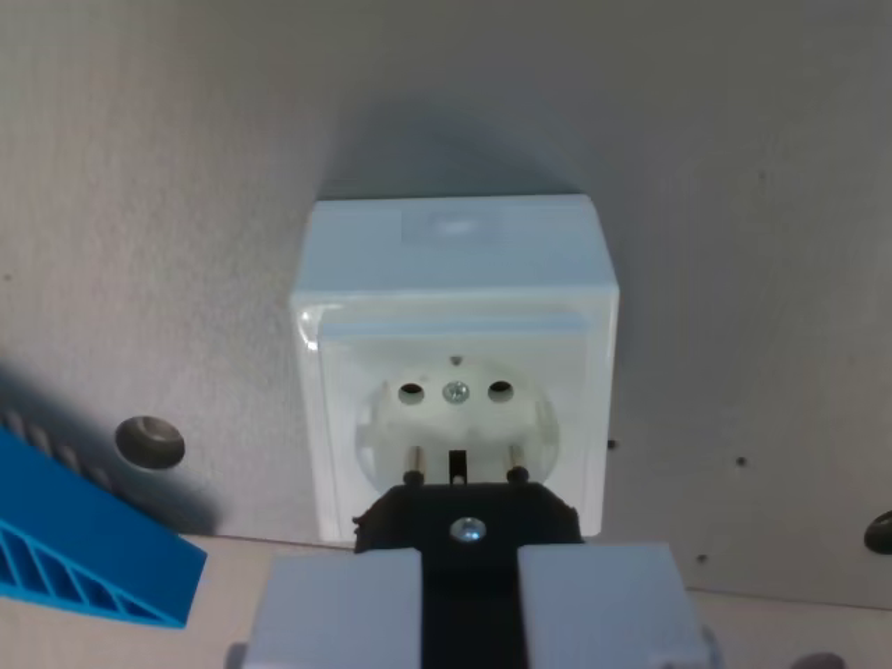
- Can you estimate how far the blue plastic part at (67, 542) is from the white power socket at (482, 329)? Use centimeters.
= 12.2
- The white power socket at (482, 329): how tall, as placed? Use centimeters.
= 4.7
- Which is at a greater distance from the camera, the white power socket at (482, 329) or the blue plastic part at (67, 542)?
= blue plastic part
